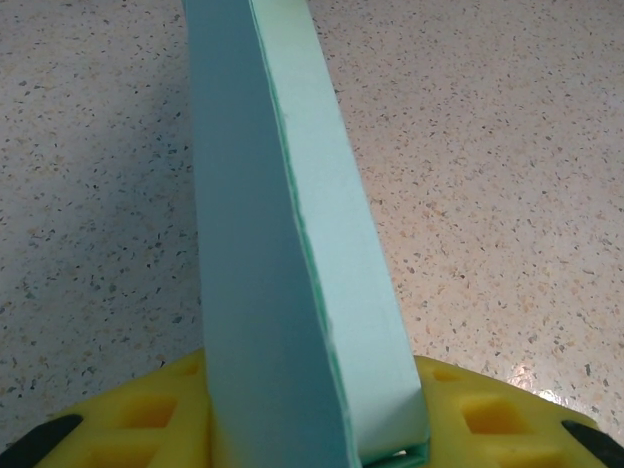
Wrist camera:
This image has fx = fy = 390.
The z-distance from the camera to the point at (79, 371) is 17 cm.
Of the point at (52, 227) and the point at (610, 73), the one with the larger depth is the point at (610, 73).
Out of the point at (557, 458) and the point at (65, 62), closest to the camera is the point at (557, 458).
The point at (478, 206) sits 22 cm from the camera.
